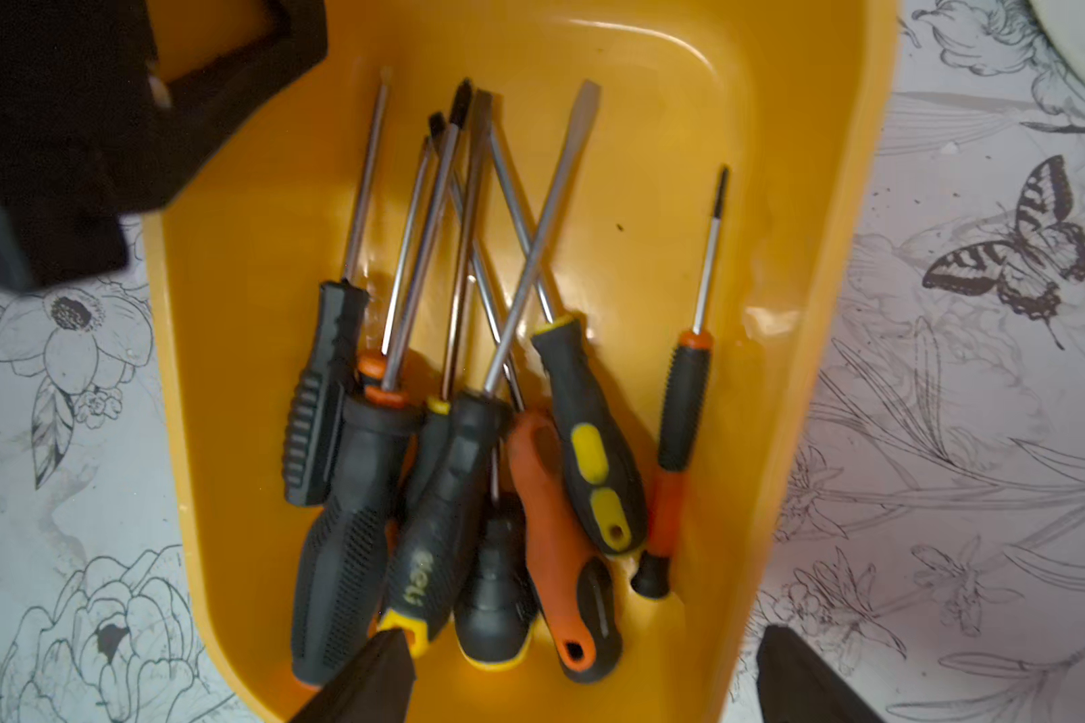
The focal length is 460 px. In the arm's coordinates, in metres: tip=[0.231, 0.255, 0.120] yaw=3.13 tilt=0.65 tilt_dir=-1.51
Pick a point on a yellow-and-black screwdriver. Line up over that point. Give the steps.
Yellow-and-black screwdriver: at (433, 550)
Going straight down, the gripper lands at: (594, 593)
Gap right in the picture ≈ -0.051 m
Gap up in the picture ≈ 0.013 m
Picture right, in the arm's axes = (cos(yaw), sin(yaw)) = (cos(3.13), sin(3.13)) = (-1.000, 0.012)
Picture up, in the arm's axes = (-sin(yaw), cos(yaw)) = (-0.012, -1.000)
Move = gap right * picture right + gap up * picture up = -0.051 * (-1.000, 0.012) + 0.013 * (-0.012, -1.000) = (0.051, -0.014) m
New position = tip + move = (0.231, 0.255) + (0.051, -0.014) = (0.282, 0.241) m
Length of the move = sqrt(0.051^2 + (-0.014)^2) = 0.053 m
Lined up before the move (within 0.02 m)? 0.053 >= 0.02, so no
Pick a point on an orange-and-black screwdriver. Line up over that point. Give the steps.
Orange-and-black screwdriver: at (690, 364)
Going straight down, the gripper lands at: (594, 593)
Gap right in the picture ≈ 0.032 m
Gap up in the picture ≈ 0.070 m
Picture right, in the arm's axes = (cos(yaw), sin(yaw)) = (cos(3.13), sin(3.13)) = (-1.000, 0.012)
Picture up, in the arm's axes = (-sin(yaw), cos(yaw)) = (-0.012, -1.000)
Move = gap right * picture right + gap up * picture up = 0.032 * (-1.000, 0.012) + 0.070 * (-0.012, -1.000) = (-0.033, -0.070) m
New position = tip + move = (0.231, 0.255) + (-0.033, -0.070) = (0.198, 0.185) m
Length of the move = sqrt((-0.033)^2 + (-0.070)^2) = 0.077 m
Lined up before the move (within 0.02 m)? 0.077 >= 0.02, so no
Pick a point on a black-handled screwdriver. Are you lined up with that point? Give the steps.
Black-handled screwdriver: at (343, 555)
Going straight down, the gripper lands at: (594, 593)
Gap right in the picture ≈ -0.082 m
Gap up in the picture ≈ 0.011 m
Picture right, in the arm's axes = (cos(yaw), sin(yaw)) = (cos(3.13), sin(3.13)) = (-1.000, 0.012)
Picture up, in the arm's axes = (-sin(yaw), cos(yaw)) = (-0.012, -1.000)
Move = gap right * picture right + gap up * picture up = -0.082 * (-1.000, 0.012) + 0.011 * (-0.012, -1.000) = (0.082, -0.012) m
New position = tip + move = (0.231, 0.255) + (0.082, -0.012) = (0.313, 0.243) m
Length of the move = sqrt(0.082^2 + (-0.012)^2) = 0.083 m
Lined up (within 0.02 m)? 0.083 >= 0.02, so no
